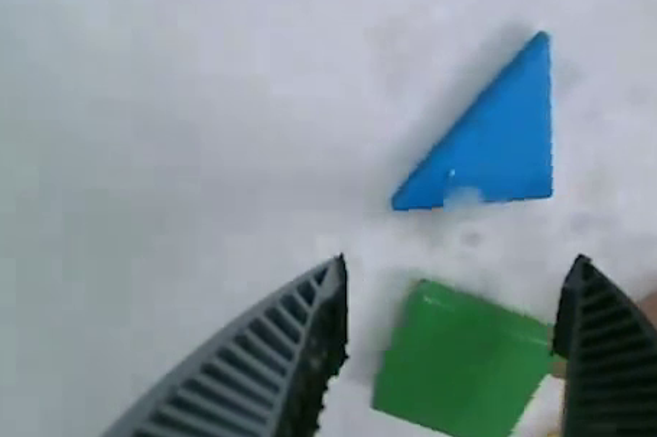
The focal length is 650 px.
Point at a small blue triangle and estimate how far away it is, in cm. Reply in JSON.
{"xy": [493, 144], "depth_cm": 12.9}
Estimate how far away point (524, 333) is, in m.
0.144
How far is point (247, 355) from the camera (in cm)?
9.7
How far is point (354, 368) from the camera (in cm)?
16.0
